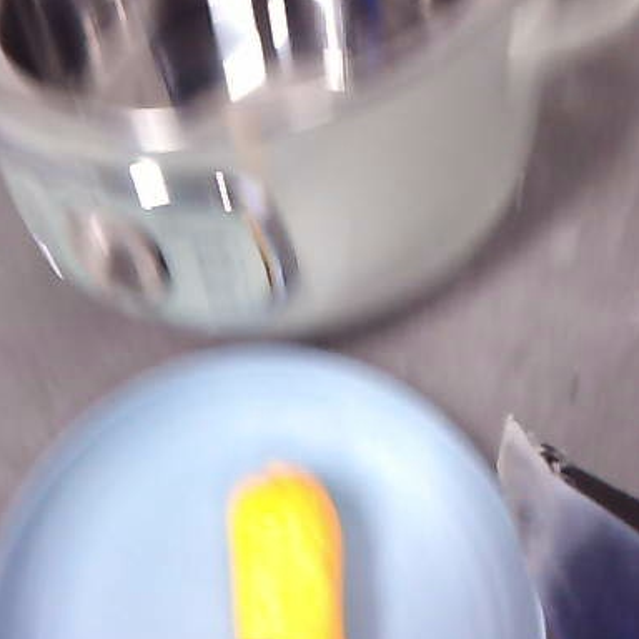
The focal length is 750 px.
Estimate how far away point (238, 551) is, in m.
0.26
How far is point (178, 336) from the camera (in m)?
0.36
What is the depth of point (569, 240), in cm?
35.0
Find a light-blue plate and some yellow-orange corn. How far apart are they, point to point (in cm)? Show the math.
Light-blue plate: pixel (104, 613), depth: about 29.1 cm
Yellow-orange corn: pixel (285, 525), depth: about 25.8 cm
Difference across the image: about 8.1 cm
Depth difference = 29.1 - 25.8 = 3.3 cm
Total distance = sqrt(difference across the image^2 + depth difference^2) = sqrt(8.1^2 + 3.3^2) = 8.7 cm
